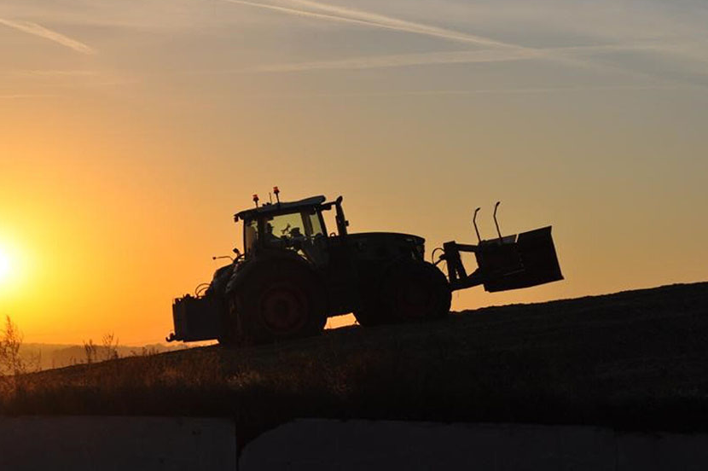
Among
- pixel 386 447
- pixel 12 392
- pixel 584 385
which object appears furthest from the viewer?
pixel 584 385

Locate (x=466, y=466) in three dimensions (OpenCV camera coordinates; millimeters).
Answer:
(865, 1781, 9305)

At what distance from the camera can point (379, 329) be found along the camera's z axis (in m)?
22.9

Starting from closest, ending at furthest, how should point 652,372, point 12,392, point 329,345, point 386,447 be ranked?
1. point 386,447
2. point 12,392
3. point 652,372
4. point 329,345

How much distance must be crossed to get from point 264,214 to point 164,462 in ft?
43.3

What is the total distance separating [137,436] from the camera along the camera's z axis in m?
10.1

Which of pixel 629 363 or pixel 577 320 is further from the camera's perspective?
pixel 577 320

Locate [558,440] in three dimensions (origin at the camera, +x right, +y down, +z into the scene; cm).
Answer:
(156, 157, 926)

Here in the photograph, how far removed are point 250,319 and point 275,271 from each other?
3.25 feet

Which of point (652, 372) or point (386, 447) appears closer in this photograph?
point (386, 447)

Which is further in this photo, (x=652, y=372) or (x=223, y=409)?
(x=652, y=372)

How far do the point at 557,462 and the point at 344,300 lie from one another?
1408 cm

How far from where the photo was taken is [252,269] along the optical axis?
2202 cm

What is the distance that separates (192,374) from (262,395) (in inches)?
110

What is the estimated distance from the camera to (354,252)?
23353mm

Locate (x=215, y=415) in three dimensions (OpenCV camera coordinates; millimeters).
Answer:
(-1206, 1570, 10430)

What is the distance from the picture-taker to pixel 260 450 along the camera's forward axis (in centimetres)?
969

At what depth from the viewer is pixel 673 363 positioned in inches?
691

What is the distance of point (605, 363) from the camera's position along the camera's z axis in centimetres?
1790

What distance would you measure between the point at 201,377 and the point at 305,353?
6.54 metres

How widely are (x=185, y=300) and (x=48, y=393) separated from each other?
40.6 ft

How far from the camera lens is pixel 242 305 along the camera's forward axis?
2202 cm

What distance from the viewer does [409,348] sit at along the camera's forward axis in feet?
62.7
